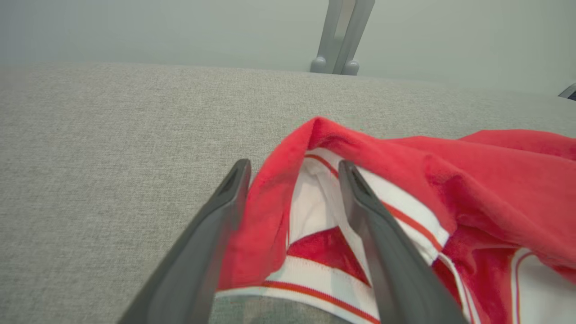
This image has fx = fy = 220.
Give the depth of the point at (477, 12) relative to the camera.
19.6 in
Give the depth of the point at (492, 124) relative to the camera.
10.0 in
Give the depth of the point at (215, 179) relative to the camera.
6.2 in
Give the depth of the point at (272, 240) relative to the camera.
4.0 in
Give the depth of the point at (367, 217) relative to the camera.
3.0 in
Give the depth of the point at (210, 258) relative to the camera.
2.6 in
